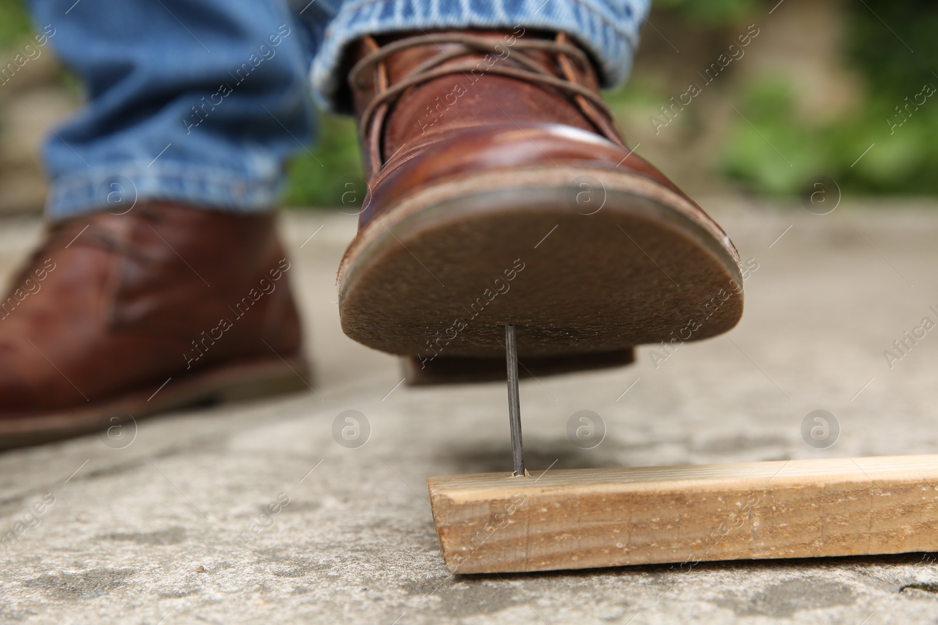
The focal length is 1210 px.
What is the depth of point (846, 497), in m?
0.62
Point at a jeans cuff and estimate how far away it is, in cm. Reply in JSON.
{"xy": [160, 188], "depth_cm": 92.9}
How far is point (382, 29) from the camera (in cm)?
72.2
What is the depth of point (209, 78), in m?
0.94
